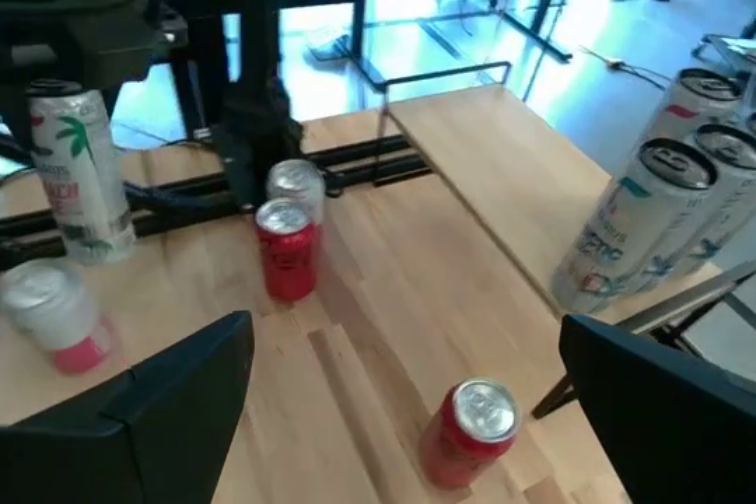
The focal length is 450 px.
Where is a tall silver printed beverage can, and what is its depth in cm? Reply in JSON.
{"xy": [73, 153], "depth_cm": 33.7}
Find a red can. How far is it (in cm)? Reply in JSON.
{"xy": [471, 431], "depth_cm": 35.2}
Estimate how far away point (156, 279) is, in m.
0.562
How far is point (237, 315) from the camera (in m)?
0.102
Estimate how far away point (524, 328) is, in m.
0.571
